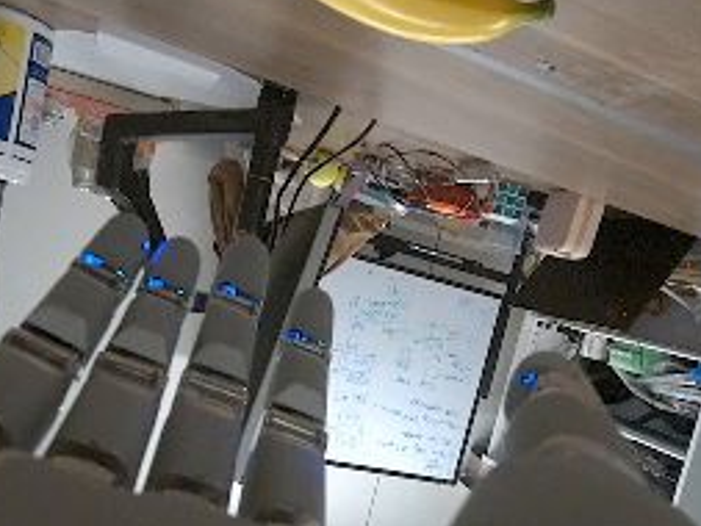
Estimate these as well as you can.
Prompt: Figure out whether the spot at (x=450, y=195) or the spot at (x=616, y=37) is nearer the camera.
Response: spot at (x=616, y=37)

Prompt: Give the depth of the spot at (x=214, y=45) relative to the camera. Answer in centimetres. Number only.
Response: 64.6

Prompt: Say the depth of the spot at (x=508, y=156). Answer in centimetres. Number only.
Response: 77.5

Prompt: Give me the depth of the spot at (x=497, y=283). Answer in centimetres. Number only.
Response: 268.1

Prompt: Give me the depth of the spot at (x=433, y=508). Answer in centimetres. Number only.
Response: 291.0

Prompt: Could you tell me how far apart the spot at (x=616, y=37) and the spot at (x=497, y=283) really are? Answer in centimetres. Number only.
Response: 230.7

